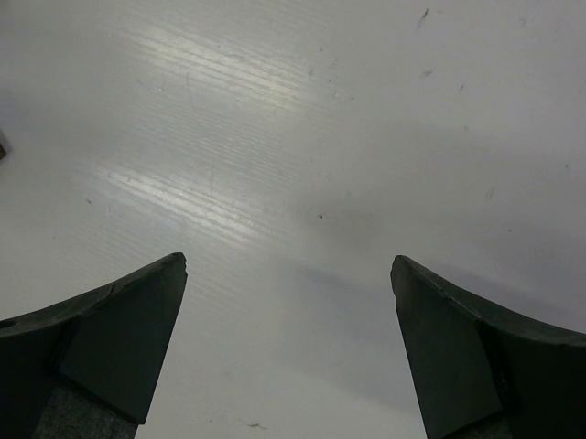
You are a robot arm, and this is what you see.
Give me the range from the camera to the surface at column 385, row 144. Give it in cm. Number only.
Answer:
20
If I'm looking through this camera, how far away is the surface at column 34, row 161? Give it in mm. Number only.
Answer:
252
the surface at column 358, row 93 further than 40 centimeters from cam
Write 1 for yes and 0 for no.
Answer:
0
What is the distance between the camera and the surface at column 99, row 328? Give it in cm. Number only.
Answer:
9
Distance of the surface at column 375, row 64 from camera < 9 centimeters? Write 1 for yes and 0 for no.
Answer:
0
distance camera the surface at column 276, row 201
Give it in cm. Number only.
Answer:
22
